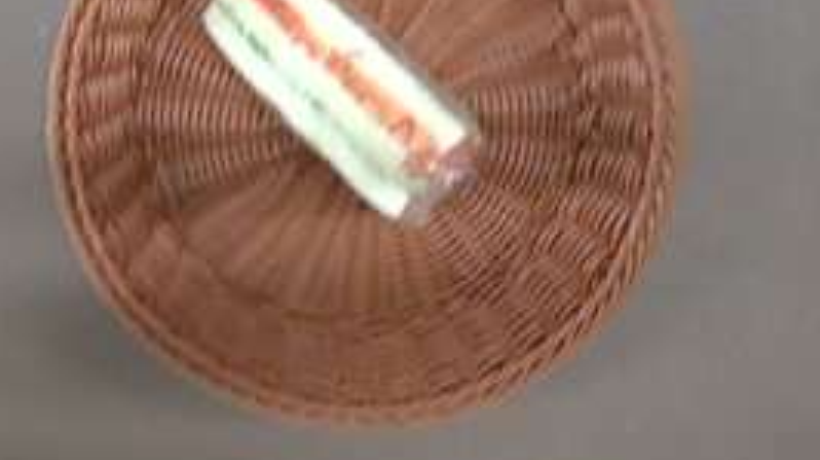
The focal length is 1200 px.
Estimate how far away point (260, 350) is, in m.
0.59
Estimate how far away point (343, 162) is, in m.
0.50
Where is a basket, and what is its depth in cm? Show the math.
Position in the image: (312, 310)
Edges: (50, 112), (682, 112)
Apparent size = 682 - 50 = 632 px
Real size ≈ 29.1 cm
Depth = focal length · real size / apparent size = 1200 · 29.1 / 632 = 55.3 cm
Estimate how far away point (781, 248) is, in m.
0.62
